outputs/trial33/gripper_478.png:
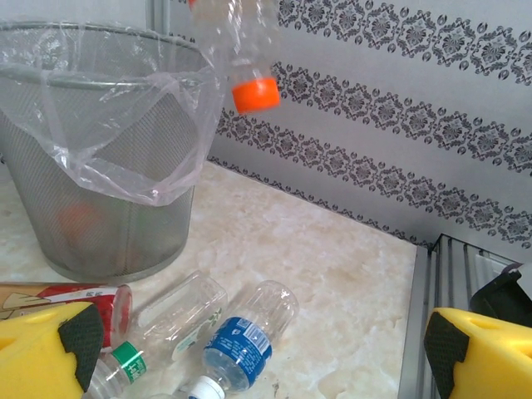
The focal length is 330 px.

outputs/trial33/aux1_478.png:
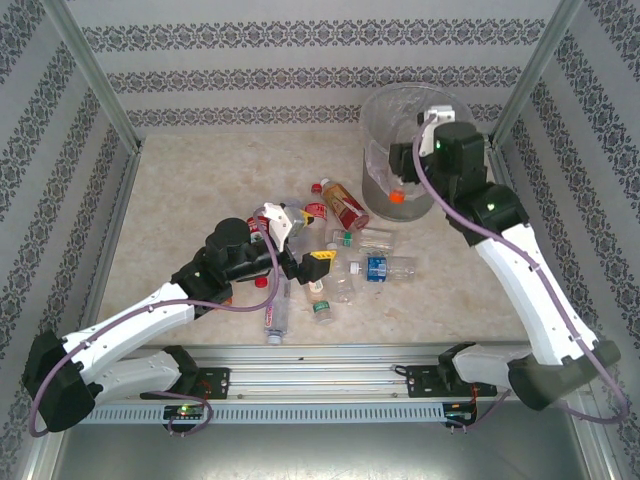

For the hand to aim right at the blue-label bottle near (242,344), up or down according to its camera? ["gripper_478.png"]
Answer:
down
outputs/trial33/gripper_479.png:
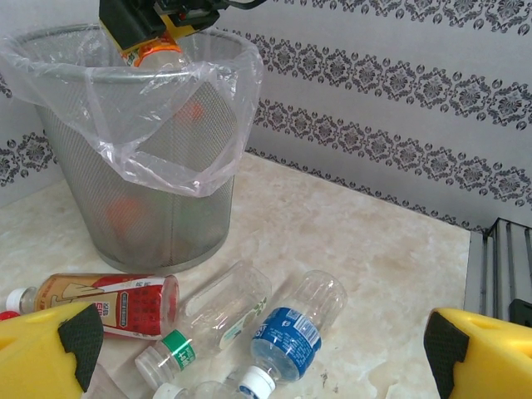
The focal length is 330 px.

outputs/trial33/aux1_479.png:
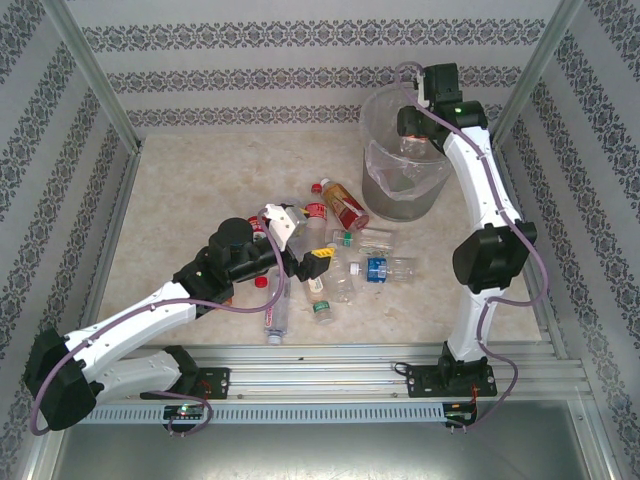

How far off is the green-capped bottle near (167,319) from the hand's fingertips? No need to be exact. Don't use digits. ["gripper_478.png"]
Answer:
twelve inches
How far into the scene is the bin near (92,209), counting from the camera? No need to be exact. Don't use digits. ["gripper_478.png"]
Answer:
fourteen inches
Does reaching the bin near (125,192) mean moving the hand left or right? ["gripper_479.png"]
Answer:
left
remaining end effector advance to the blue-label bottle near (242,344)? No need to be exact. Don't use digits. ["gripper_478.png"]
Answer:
seven inches
